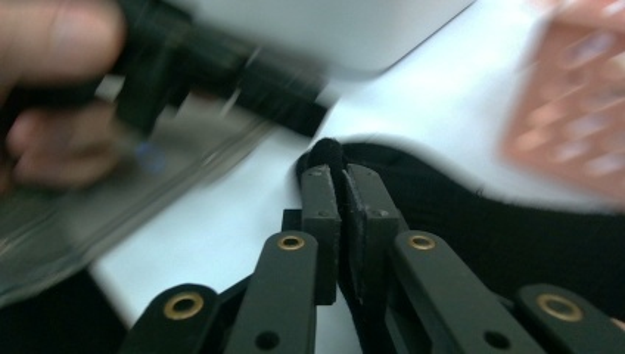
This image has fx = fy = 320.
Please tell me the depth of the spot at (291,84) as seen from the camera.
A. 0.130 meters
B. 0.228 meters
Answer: A. 0.130 meters
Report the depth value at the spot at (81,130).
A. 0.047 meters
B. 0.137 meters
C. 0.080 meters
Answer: B. 0.137 meters
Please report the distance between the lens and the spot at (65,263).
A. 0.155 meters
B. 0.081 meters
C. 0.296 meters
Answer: A. 0.155 meters
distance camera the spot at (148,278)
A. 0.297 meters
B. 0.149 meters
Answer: B. 0.149 meters
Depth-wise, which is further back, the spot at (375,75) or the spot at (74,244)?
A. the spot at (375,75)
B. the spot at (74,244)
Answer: A. the spot at (375,75)
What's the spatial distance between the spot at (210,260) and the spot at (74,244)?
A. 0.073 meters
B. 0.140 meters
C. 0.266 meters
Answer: A. 0.073 meters
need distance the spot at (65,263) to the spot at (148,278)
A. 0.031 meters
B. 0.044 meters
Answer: B. 0.044 meters
